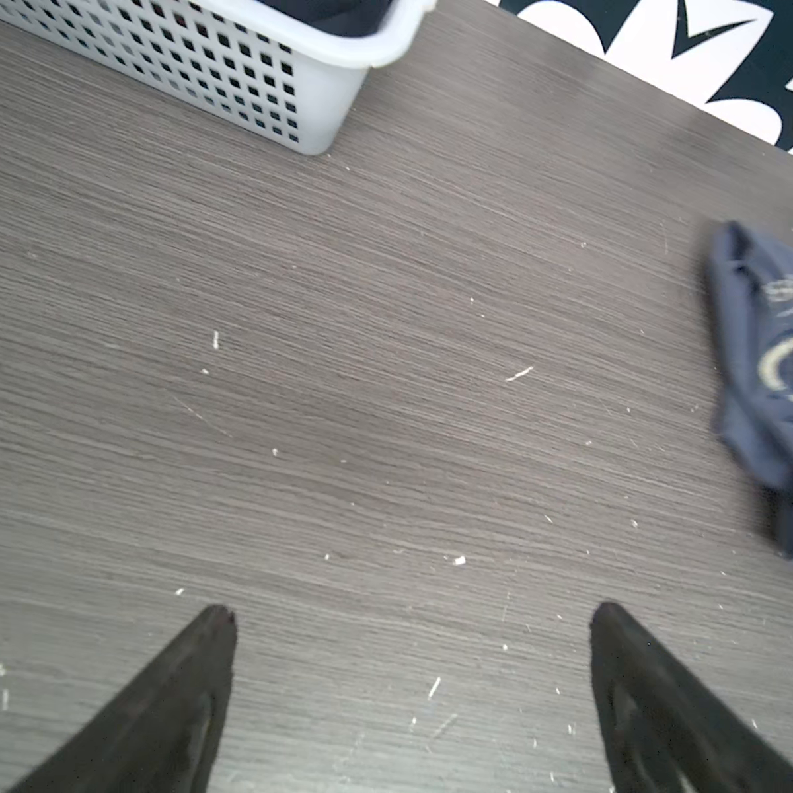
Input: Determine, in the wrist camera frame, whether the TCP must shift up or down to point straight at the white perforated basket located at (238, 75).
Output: Up.
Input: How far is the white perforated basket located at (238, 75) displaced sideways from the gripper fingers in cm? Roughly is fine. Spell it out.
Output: Left nine centimetres.
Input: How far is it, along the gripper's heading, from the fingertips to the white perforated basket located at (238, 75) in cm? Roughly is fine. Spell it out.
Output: Twenty-three centimetres.
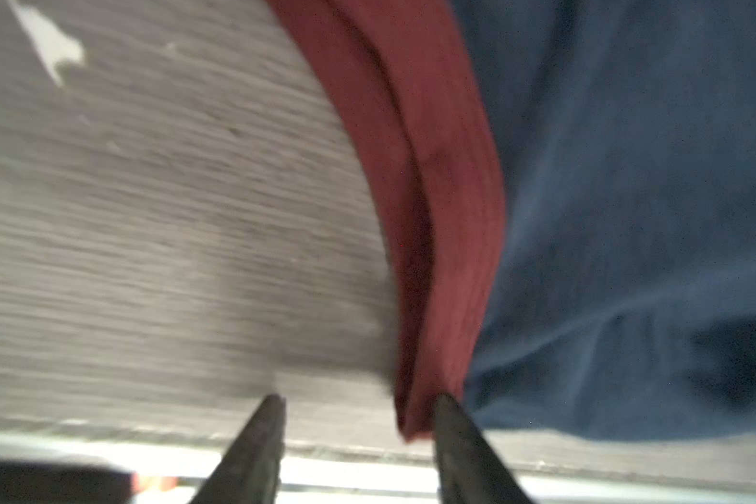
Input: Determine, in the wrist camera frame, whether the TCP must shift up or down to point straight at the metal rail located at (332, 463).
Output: Down.
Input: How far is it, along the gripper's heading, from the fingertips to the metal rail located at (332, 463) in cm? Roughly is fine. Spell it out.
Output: One centimetre.
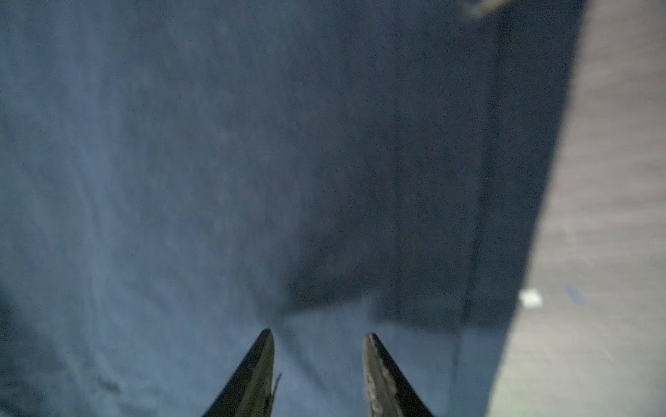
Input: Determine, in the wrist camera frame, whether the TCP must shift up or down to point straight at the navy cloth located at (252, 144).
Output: Up.
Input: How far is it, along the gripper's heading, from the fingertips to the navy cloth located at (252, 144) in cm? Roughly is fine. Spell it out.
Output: Three centimetres.
